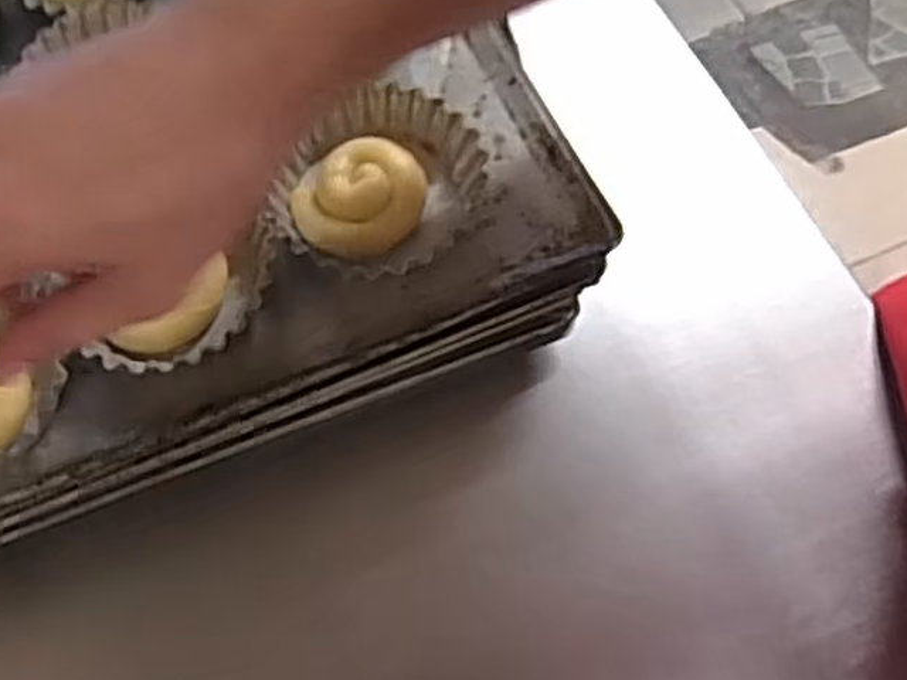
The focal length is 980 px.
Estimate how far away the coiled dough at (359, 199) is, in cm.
44.0
